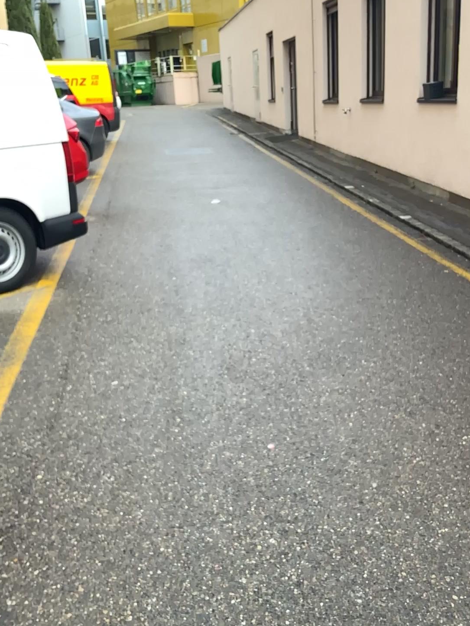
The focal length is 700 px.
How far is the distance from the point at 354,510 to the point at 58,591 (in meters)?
1.07

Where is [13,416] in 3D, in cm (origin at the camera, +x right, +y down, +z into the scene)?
(-107, 50, 338)

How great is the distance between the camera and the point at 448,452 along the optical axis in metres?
2.94

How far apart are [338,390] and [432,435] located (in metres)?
0.61

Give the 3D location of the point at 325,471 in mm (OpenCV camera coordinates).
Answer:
(367, 647, 2813)

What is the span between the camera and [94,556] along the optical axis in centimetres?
234

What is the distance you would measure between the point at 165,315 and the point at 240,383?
123cm

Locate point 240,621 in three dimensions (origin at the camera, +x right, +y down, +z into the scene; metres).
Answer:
(0.02, 0.91, 2.04)

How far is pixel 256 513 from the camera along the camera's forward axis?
2.55m

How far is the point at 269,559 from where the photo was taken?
90.6 inches

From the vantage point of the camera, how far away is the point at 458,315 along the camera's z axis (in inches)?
183

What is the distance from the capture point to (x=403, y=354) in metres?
4.00

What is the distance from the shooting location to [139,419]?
330 cm

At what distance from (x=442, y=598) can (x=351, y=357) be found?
196 cm

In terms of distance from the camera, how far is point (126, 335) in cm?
440

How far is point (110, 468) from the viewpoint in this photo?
2.88m
